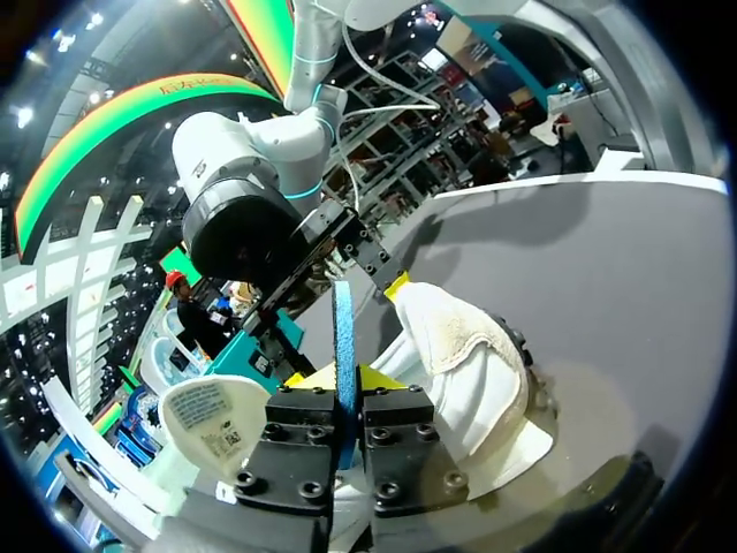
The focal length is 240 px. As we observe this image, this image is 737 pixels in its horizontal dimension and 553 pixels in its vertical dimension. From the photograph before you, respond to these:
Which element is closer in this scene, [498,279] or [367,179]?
[498,279]

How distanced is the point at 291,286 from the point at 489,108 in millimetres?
5448

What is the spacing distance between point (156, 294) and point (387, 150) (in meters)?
7.519

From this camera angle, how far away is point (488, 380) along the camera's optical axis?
8.2 cm

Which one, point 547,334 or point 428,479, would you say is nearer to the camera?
point 428,479

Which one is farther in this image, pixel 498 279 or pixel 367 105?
pixel 367 105

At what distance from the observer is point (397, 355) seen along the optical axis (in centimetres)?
13.6

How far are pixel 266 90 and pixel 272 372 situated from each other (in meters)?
6.051

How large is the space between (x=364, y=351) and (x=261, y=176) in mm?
272

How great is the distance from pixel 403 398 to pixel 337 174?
91.85 inches

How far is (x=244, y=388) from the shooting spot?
119 millimetres

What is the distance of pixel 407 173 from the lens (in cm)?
220.9

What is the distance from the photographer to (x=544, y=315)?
0.516 ft

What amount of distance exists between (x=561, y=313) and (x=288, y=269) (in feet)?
0.719

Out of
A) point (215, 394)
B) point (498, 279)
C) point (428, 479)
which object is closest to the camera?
point (428, 479)

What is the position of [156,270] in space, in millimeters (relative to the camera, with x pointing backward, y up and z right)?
(-5524, 167, -6242)

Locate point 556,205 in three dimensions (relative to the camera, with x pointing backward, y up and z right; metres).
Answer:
(-0.233, 0.092, 0.258)

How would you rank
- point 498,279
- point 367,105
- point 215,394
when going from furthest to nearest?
point 367,105, point 498,279, point 215,394

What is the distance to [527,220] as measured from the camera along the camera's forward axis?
27.0 centimetres

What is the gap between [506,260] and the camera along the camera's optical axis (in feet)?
0.830

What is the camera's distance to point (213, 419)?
103mm

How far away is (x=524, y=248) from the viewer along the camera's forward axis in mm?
238

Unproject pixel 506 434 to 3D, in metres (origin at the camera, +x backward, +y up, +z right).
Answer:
(-0.083, -0.077, 0.070)
